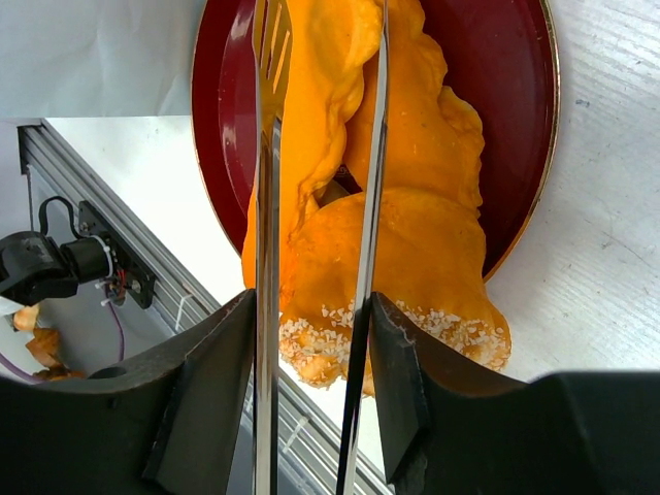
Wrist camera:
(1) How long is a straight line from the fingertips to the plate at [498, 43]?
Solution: approximately 0.182 metres
